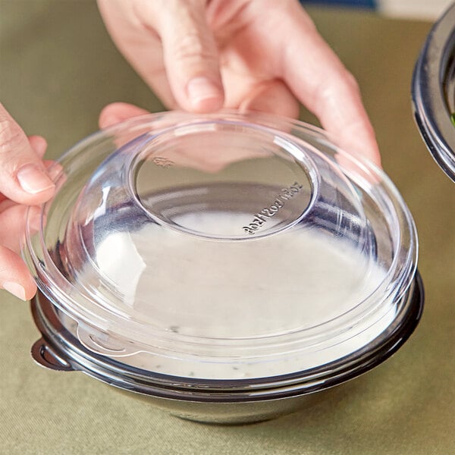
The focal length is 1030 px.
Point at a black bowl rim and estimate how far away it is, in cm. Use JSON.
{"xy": [216, 389], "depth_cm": 36.2}
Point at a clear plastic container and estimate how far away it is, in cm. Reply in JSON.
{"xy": [221, 261], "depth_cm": 37.7}
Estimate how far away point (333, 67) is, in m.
0.52
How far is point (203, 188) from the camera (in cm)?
41.1
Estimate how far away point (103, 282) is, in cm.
38.0
